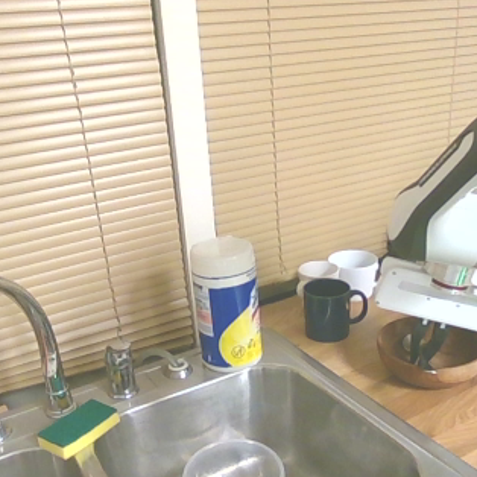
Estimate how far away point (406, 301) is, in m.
0.913
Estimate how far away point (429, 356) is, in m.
0.951
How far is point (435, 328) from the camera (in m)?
0.929
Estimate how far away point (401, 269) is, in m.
0.894
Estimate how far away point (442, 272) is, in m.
0.859
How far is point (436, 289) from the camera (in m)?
0.896
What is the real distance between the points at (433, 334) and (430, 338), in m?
0.007
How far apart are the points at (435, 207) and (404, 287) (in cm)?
24.2
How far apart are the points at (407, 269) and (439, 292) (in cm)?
5.9
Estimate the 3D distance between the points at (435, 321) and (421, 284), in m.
0.069
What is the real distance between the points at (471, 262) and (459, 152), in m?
0.169
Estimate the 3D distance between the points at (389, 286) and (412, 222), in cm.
20.2
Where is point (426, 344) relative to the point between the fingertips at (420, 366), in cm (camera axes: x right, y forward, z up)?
0.0, -3.2, 4.0
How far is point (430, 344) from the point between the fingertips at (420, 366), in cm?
5.3
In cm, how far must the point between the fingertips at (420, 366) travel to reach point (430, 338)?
6.3
